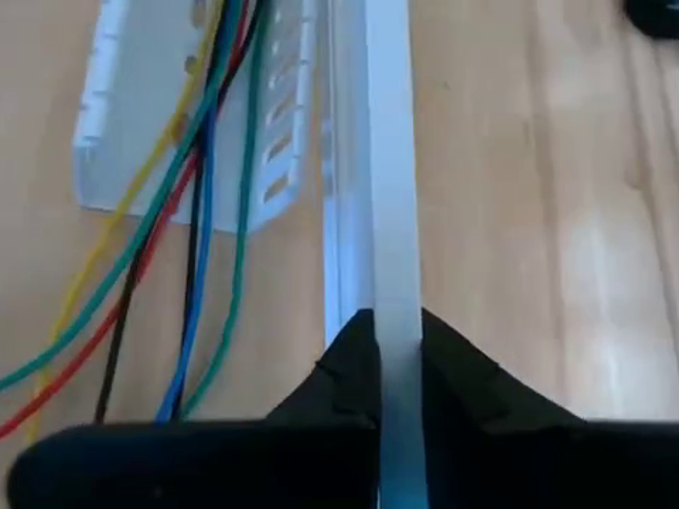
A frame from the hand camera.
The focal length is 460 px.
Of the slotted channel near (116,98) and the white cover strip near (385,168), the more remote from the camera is the slotted channel.
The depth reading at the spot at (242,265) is 15.1 cm.
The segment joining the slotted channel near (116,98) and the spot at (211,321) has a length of 7.5 cm.
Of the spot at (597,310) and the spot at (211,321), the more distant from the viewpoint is the spot at (597,310).
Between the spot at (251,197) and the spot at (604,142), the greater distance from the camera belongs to the spot at (604,142).
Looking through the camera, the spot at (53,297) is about 12.2 cm away.
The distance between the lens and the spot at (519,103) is 25.0 cm.
